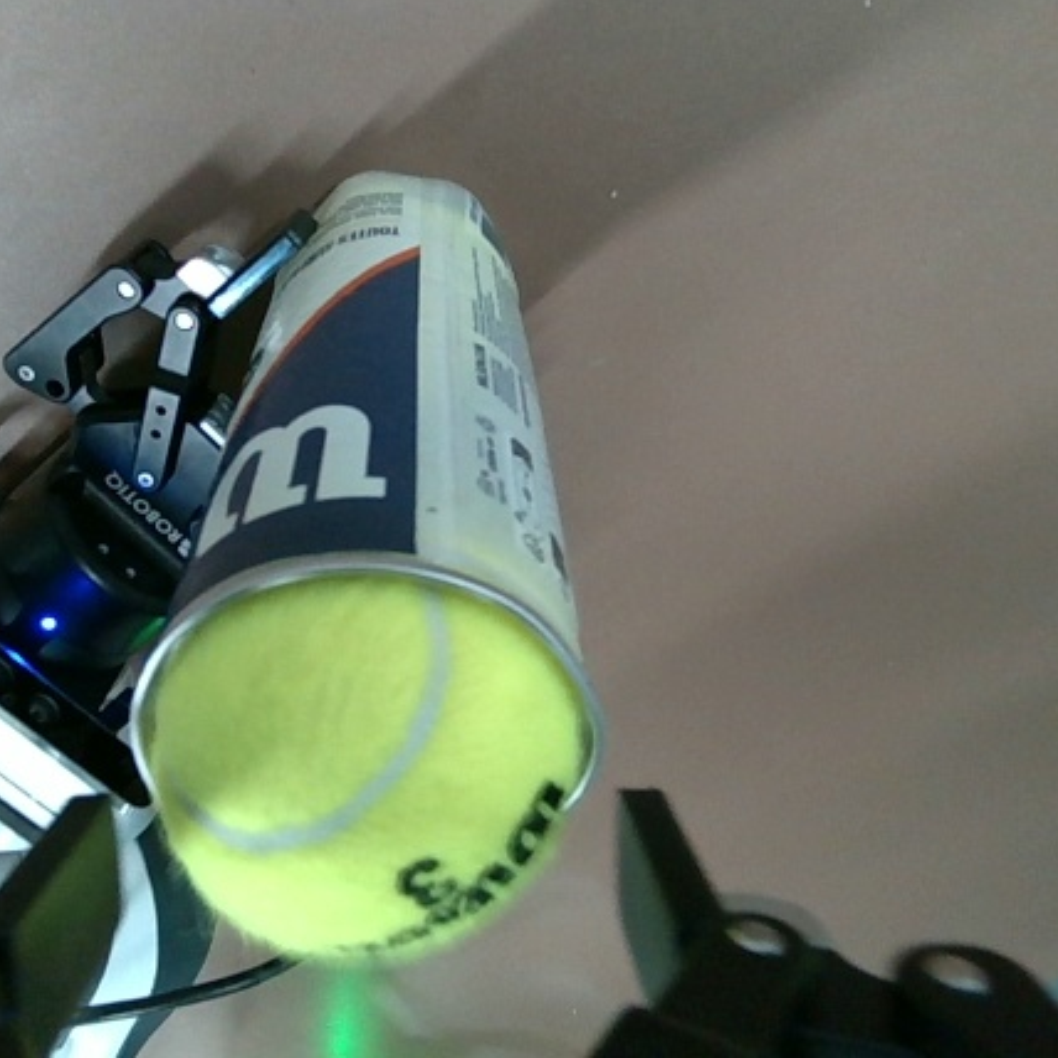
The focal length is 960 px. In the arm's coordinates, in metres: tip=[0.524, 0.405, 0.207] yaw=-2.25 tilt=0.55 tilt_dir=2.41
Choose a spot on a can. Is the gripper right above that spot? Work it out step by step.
Can: at (389, 352)
Where the gripper would land: (368, 816)
Error right in the image ≈ 0.002 m
Error up in the image ≈ 0.044 m
Image right, in the arm's axes = (cos(yaw), sin(yaw)) = (cos(-2.25), sin(-2.25)) = (-0.628, -0.778)
Image up, in the arm's axes = (-sin(yaw), cos(yaw)) = (0.778, -0.628)
Move = error right × image right + error up × image up = 0.002 × (-0.628, -0.778) + 0.044 × (0.778, -0.628) = (0.033, -0.029) m
Goal = tip + move = (0.524, 0.405) + (0.033, -0.029) = (0.557, 0.376) m
Length of the move = √(0.033² + (-0.029)²) = 0.044 m
Lined up (within 0.02 m)? 0.044 ≥ 0.02, so no
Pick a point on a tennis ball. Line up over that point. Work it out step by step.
Tennis ball: at (362, 742)
Where the gripper would land: (368, 816)
Error right in the image ≈ 0.001 m
Error up in the image ≈ 0.025 m
Image right, in the arm's axes = (cos(yaw), sin(yaw)) = (cos(-2.25), sin(-2.25)) = (-0.628, -0.778)
Image up, in the arm's axes = (-sin(yaw), cos(yaw)) = (0.778, -0.628)
Move = error right × image right + error up × image up = 0.001 × (-0.628, -0.778) + 0.025 × (0.778, -0.628) = (0.019, -0.016) m
Goal = tip + move = (0.524, 0.405) + (0.019, -0.016) = (0.543, 0.389) m
Length of the move = √(0.019² + (-0.016)²) = 0.025 m
Lined up to begin with (within 0.02 m)? 0.025 ≥ 0.02, so no
